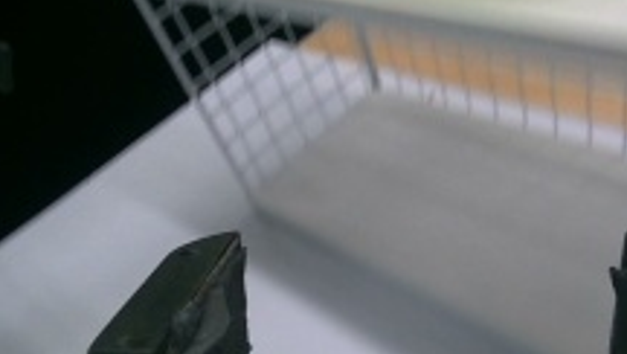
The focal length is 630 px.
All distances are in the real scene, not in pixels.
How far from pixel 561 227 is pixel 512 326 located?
0.075 meters

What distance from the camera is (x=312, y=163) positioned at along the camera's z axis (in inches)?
19.68

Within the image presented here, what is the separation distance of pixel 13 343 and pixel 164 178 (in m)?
0.183

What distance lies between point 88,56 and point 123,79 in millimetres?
78

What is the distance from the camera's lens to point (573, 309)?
12.58 inches

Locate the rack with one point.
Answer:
(242,82)

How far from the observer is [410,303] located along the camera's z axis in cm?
38.0

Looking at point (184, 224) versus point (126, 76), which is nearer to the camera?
point (184, 224)

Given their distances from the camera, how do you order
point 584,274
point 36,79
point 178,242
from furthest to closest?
point 36,79 > point 178,242 > point 584,274

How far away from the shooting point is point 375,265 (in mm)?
396

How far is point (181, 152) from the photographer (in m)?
0.607

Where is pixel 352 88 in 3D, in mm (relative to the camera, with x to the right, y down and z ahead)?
(37, -79, 584)

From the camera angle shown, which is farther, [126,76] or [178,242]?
[126,76]

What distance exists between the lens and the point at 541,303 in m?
0.330

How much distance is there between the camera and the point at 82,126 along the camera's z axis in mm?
1249

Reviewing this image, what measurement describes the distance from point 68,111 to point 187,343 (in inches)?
48.52

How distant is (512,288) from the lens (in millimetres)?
344

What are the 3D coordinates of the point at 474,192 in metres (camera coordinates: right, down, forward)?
(0.107, 0.011, 0.411)
